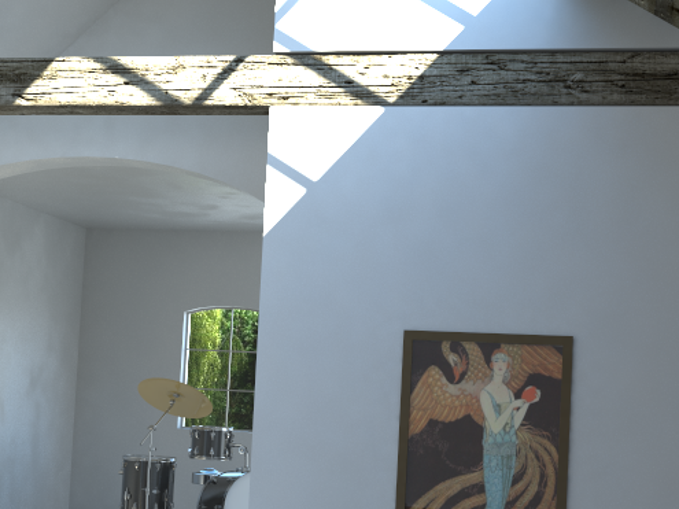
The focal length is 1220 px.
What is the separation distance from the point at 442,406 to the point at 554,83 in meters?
1.50

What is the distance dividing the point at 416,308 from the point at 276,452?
90cm

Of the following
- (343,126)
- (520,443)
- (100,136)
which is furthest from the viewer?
(100,136)

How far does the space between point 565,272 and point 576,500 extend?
0.98m

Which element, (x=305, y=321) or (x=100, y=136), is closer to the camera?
(x=305, y=321)

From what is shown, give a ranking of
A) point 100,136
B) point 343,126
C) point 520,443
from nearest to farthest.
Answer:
point 520,443 → point 343,126 → point 100,136

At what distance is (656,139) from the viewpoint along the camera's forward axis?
17.2ft

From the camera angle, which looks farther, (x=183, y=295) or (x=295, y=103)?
(x=183, y=295)

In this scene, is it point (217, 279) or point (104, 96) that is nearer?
point (104, 96)

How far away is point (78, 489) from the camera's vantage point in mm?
12355

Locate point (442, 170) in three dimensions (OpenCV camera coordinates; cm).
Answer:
(46, -37, 543)

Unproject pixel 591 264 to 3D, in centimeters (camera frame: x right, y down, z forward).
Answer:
(109, 4, 523)

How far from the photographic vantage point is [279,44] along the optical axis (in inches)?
223

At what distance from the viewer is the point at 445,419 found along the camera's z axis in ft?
17.3

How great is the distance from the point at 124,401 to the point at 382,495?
295 inches

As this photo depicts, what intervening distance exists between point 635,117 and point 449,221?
91 centimetres

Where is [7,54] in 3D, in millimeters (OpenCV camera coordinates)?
(-1857, -1115, 6927)

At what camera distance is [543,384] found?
5.20 meters

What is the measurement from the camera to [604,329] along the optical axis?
5184mm

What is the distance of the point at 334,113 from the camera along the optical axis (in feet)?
18.3

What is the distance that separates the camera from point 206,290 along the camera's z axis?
12.4 m

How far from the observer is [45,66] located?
5.91 meters

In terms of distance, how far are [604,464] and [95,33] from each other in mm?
3996
